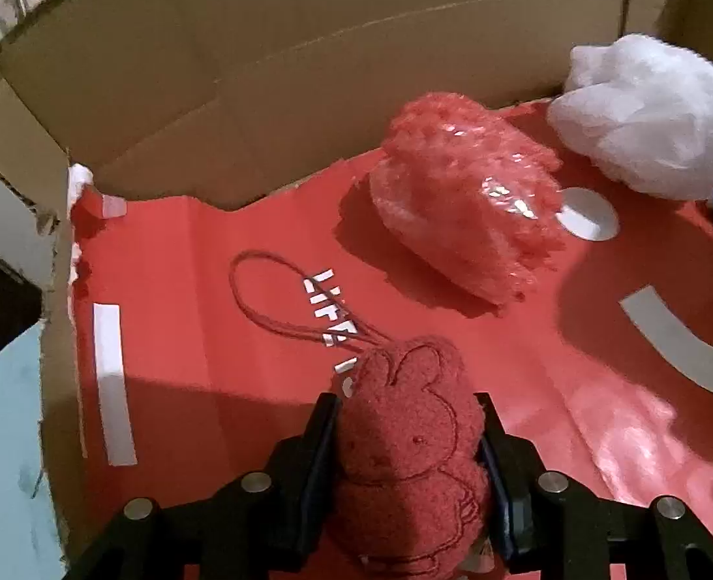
distance from camera to point (250,335) in m? Answer in a sentence.

The scene depth at point (250,335) is 0.154m.

distance from camera to point (685,258) in m? Answer in a sentence.

The scene depth at point (685,258) is 0.134m.

distance from camera to point (159,167) in m? Answer in a sentence.

The scene depth at point (159,167) is 0.154m.

distance from camera to point (284,244) in m? Answer in a sentence.

The scene depth at point (284,244) is 0.176m.

distance from camera to point (583,53) in m? Answer in a sentence.

The scene depth at point (583,53) is 0.133m.

distance from camera to point (672,393) in m? Answer in a sentence.

The scene depth at point (672,393) is 0.111m.

